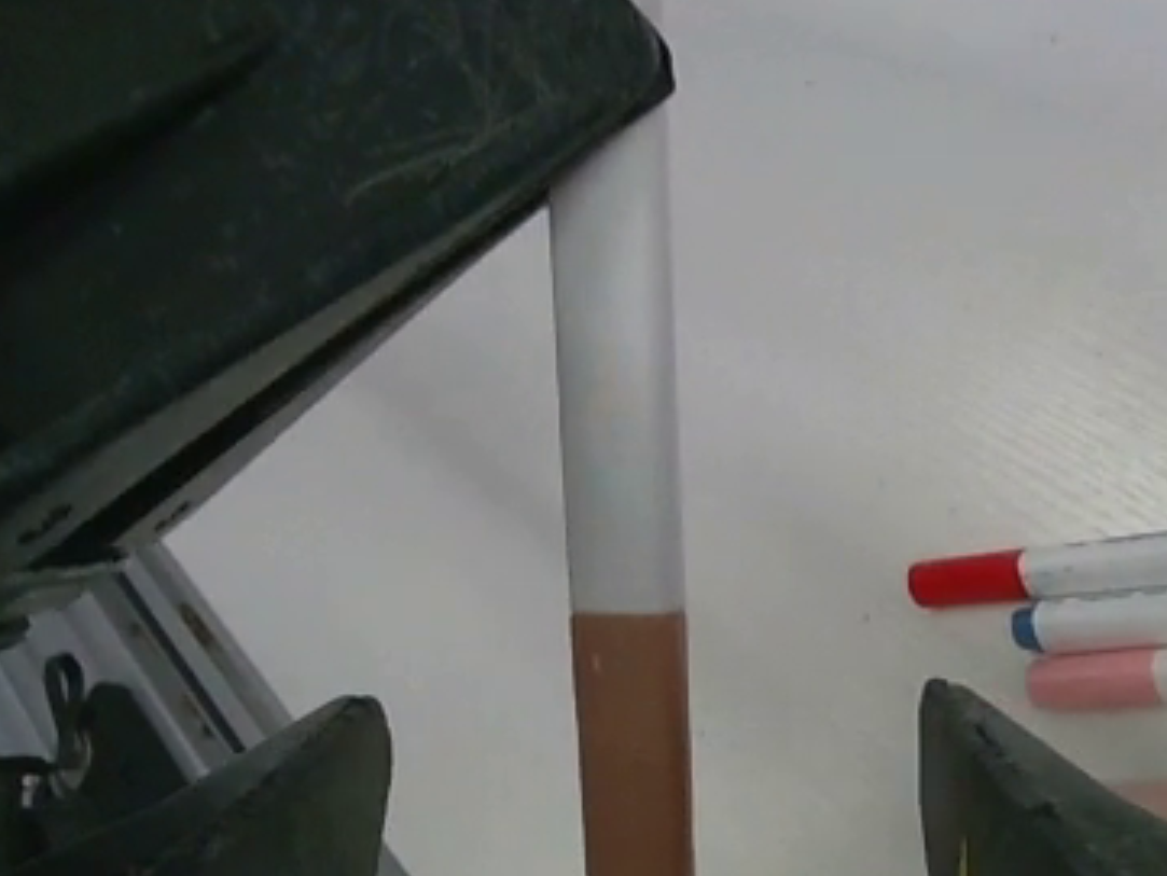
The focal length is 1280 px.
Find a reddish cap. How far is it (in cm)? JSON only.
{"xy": [952, 580], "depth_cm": 32.2}
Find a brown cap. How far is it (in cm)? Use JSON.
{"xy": [628, 657], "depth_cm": 13.3}
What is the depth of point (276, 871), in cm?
10.9
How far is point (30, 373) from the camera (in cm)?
10.9
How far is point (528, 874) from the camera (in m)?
0.388
